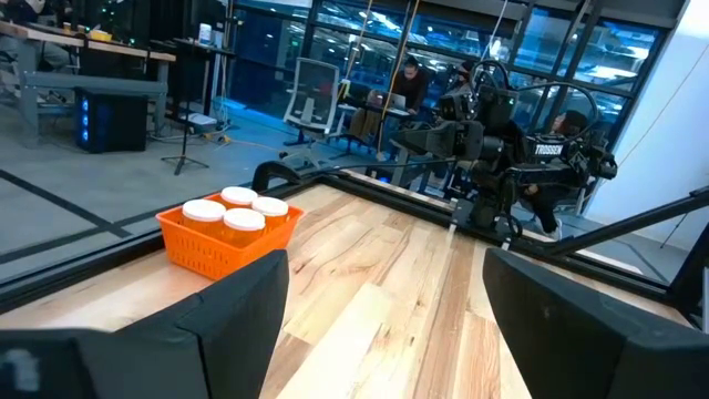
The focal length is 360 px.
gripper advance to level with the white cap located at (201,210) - 10.8 in
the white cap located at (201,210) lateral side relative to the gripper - left
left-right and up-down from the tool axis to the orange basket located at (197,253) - 7.2 in to the left, 5.0 in down
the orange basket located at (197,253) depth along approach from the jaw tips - 9.8 in
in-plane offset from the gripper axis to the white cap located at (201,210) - 7.3 in to the left, 3.4 in down
